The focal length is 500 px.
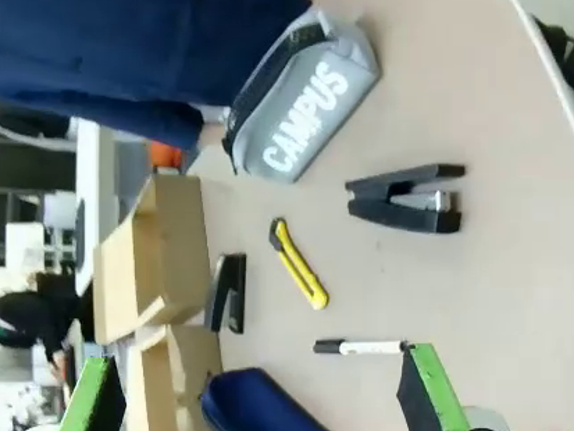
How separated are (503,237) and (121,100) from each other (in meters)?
0.657

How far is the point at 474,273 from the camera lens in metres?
0.379

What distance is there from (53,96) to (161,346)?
489mm

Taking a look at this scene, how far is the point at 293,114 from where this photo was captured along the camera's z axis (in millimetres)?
535

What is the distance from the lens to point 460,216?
39.2cm

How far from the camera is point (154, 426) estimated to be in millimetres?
856

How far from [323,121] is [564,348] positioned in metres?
0.334

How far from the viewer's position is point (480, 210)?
37.8 cm

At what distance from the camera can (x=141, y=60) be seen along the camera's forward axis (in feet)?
2.263

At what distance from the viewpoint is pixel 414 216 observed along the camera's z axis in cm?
41.1

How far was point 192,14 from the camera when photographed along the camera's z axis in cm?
65.9

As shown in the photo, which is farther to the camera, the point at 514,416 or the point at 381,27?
the point at 381,27

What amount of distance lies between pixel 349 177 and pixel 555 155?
24.0 centimetres

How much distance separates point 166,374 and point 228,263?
328 millimetres

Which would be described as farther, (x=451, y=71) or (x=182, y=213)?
(x=182, y=213)

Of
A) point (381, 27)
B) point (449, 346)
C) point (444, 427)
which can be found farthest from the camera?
point (381, 27)

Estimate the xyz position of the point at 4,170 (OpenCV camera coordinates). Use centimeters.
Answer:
(-372.3, -63.6, 598.1)

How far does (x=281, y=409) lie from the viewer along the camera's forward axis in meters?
0.580

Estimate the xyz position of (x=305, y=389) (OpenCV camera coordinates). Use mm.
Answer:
(24, 206, 576)

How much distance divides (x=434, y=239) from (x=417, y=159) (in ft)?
0.242

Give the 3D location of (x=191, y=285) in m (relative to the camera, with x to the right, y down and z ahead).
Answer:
(-0.157, 0.116, 0.819)

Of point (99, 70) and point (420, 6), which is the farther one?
point (99, 70)

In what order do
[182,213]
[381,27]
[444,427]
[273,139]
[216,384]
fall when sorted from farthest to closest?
[182,213]
[216,384]
[273,139]
[381,27]
[444,427]
